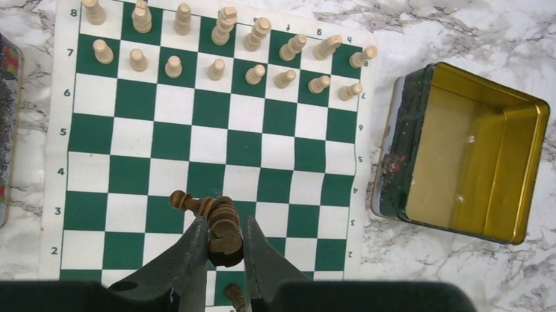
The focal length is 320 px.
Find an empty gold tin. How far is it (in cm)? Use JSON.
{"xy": [475, 148], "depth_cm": 40.7}
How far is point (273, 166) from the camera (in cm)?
34.4
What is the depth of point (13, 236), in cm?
29.1
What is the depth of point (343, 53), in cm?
36.2
